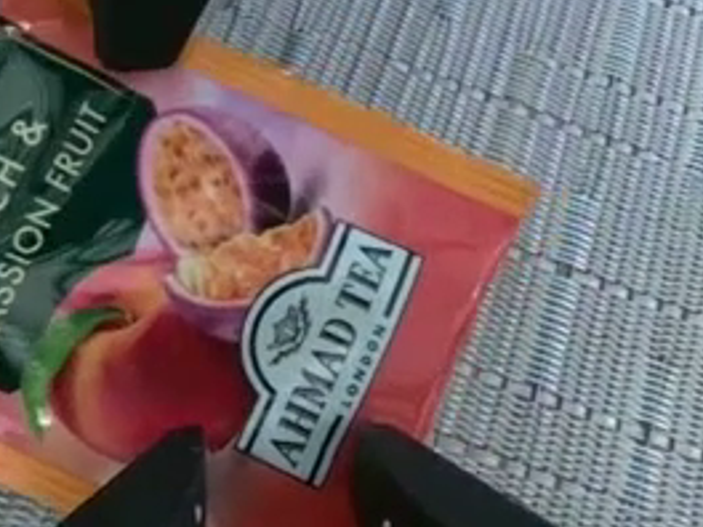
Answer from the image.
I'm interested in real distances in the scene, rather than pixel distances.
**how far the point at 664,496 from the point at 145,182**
8.9cm

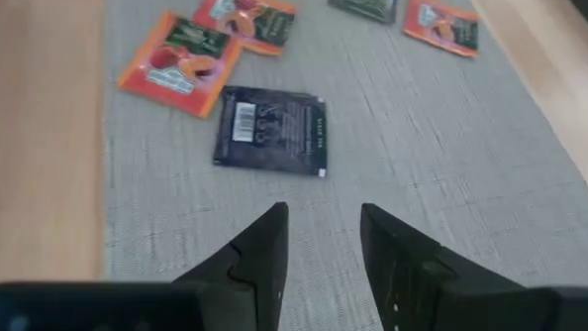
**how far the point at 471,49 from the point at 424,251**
31.1cm

